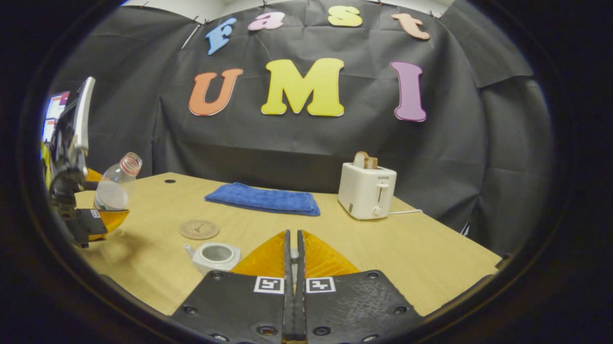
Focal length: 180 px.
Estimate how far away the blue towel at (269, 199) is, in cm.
57.9
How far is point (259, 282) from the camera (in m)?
0.067
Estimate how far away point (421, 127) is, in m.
0.551
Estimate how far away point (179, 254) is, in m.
0.222
